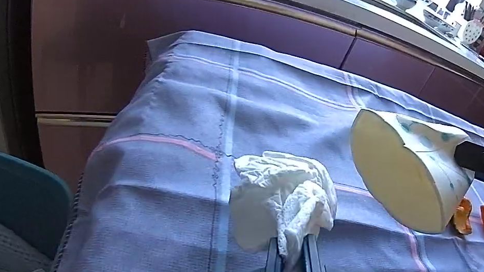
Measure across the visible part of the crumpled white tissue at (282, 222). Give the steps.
Physical size: about 4.4 cm
Opposite edges: (231, 216), (331, 228)
Apparent size = sqrt((331 - 231)^2 + (228 - 216)^2) = 101 px
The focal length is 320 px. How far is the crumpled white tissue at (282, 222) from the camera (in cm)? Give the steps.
Depth = focal length * physical size / apparent size = 320 * 4.4 / 101 = 13.9 cm
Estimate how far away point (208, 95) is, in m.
0.287
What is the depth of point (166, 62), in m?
0.313
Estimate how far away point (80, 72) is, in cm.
52.6
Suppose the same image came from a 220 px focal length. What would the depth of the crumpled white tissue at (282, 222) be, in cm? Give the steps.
Depth = focal length * physical size / apparent size = 220 * 4.4 / 101 = 9.6 cm
